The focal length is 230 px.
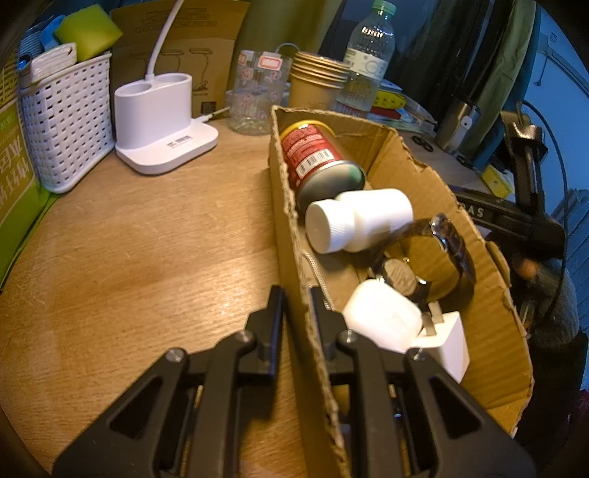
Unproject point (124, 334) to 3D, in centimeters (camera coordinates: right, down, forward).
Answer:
(-9.5, 5.5, 9.4)

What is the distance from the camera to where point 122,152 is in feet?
0.549

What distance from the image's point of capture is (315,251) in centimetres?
16.3

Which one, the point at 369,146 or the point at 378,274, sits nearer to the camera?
the point at 378,274

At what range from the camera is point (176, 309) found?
0.114m

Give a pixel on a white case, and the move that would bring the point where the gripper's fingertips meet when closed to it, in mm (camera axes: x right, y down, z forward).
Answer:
(383, 315), offset (51, 9, -16)

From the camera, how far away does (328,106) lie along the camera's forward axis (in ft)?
0.841

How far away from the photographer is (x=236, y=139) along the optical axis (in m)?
0.241

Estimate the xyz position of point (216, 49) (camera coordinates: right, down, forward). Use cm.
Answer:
(-9.2, -22.7, 19.1)

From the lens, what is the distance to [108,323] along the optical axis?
0.093m

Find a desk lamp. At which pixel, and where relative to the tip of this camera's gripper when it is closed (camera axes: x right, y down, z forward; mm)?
(162,114), offset (-129, -157, 43)

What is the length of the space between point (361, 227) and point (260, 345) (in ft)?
0.312

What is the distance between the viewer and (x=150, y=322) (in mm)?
104

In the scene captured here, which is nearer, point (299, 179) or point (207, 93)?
point (299, 179)

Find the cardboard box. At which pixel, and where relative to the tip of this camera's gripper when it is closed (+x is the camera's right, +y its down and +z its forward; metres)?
(478, 320), offset (0.124, 0.021, -0.026)

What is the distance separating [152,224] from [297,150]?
0.120m

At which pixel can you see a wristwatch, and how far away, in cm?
(435, 258), 14.8 cm

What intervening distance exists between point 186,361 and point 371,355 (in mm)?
64

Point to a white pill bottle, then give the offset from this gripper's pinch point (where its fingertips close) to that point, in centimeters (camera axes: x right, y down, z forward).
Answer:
(356, 220), offset (4.1, -4.6, 0.8)

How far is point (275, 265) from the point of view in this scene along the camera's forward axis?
5.93 inches

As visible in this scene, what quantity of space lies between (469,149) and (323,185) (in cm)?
119.3

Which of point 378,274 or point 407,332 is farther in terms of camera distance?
point 378,274

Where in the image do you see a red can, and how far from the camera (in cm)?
(317, 161), 14.7 cm
